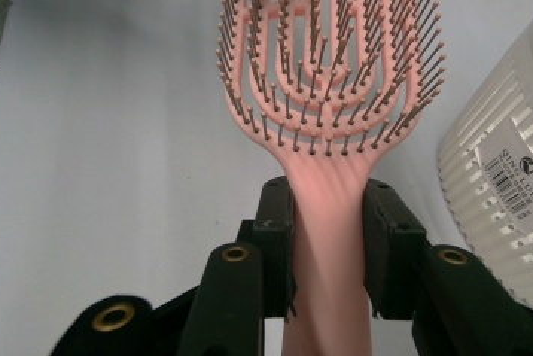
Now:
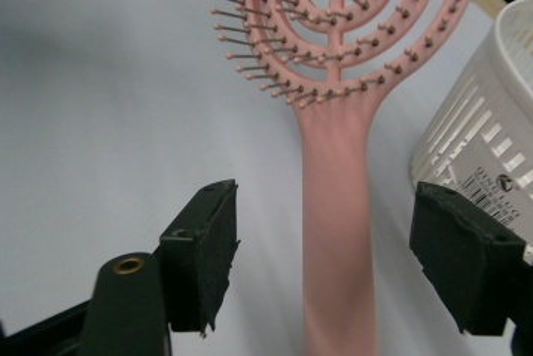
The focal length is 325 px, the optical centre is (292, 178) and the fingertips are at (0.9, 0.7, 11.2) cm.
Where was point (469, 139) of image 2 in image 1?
[498, 122]
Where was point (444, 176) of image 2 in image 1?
[470, 158]
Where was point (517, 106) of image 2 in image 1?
out of view
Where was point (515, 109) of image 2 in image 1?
out of view
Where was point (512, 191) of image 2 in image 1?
out of view
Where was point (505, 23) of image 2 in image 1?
out of view
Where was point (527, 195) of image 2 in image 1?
out of view
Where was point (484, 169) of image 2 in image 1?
[509, 151]
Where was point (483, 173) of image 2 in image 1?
[507, 155]
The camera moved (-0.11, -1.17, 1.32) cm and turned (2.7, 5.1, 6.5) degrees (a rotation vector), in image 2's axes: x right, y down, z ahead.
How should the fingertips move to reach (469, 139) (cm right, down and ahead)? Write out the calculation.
In image 1: (498, 122)
Lens distortion: small
With the camera's turn undone = (498, 122) rotated by (-2.7, -5.1, -6.5) degrees = (452, 120)
Parallax in y = 120 − 139 = -19 px
Pixels from centre = 120 − 178 = -58 px
Depth = (focal length × move down − pixels from centre × move ahead) / parallax = (325 × (-1.17) − (-58) × 1.32) / (-19) = (-380.25 − (-76.56)) / (-19) = -303.69 / (-19) = 16.0 cm
Right of the camera = (x − centre x) × depth / focal length = (469 − 292) × 16.0 / 325 = 8.7 cm
Down from the camera = (y − centre y) × depth / focal length = (139 − 178) × 16.0 / 325 = -1.9 cm
From the fingertips = (right, down, depth) − fingertips = (8.7, -1.9, 16.0) − (0.9, 0.7, 11.2) = (7.8, -2.6, 4.8) cm
Would the fingertips close on that exact spot? no
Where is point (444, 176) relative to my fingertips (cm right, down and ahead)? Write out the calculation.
In image 1: (470, 158)
Lens distortion: small
With the camera's turn undone = (470, 158) rotated by (-2.7, -5.1, -6.5) degrees = (431, 156)
Parallax in y = 156 − 176 = -20 px
Pixels from centre = 156 − 178 = -22 px
Depth = (focal length × move down − pixels from centre × move ahead) / parallax = (325 × (-1.17) − (-22) × 1.32) / (-20) = (-380.25 − (-29.04)) / (-20) = -351.21 / (-20) = 17.6 cm
Right of the camera = (x − centre x) × depth / focal length = (444 − 292) × 17.6 / 325 = 8.2 cm
Down from the camera = (y − centre y) × depth / focal length = (176 − 178) × 17.6 / 325 = -0.1 cm
From the fingertips = (right, down, depth) − fingertips = (8.2, -0.1, 17.6) − (0.9, 0.7, 11.2) = (7.3, -0.8, 6.4) cm
Would the fingertips close on that exact spot? no
